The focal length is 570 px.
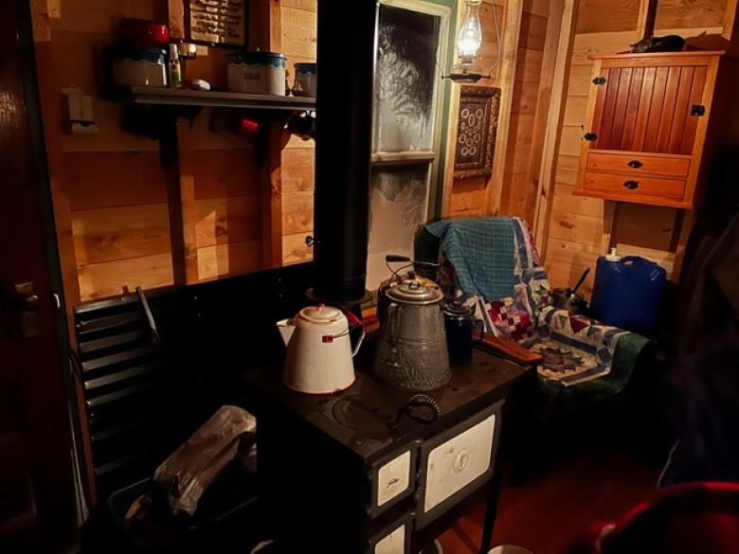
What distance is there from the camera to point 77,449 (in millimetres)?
1776

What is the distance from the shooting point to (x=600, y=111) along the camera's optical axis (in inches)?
104

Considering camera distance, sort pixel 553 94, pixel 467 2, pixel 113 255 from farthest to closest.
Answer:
1. pixel 553 94
2. pixel 467 2
3. pixel 113 255

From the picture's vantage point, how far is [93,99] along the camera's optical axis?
1585 mm

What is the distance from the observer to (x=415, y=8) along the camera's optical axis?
2301 mm

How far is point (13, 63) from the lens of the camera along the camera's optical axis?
56.1 inches

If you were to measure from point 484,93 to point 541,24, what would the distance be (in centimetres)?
60

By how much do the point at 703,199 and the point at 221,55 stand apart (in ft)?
7.09

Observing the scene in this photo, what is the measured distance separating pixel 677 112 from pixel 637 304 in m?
0.88

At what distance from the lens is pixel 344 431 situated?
4.41ft

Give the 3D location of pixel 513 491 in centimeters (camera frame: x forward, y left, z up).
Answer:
(236, -60, -89)

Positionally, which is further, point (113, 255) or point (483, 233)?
point (483, 233)

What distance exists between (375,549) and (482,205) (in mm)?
1972

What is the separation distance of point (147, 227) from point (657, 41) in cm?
222

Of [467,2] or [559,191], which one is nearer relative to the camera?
[467,2]

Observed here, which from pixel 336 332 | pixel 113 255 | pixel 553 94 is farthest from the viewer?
pixel 553 94

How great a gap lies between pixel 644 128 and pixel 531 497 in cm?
167

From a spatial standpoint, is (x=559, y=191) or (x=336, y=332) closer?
(x=336, y=332)

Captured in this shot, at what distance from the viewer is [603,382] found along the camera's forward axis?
7.87ft

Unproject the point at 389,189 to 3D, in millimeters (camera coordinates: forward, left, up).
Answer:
(2451, -88, 376)

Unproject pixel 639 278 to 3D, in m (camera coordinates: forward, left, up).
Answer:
(2.68, -1.27, -0.01)

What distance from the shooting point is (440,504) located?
1557mm

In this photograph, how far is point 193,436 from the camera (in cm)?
180
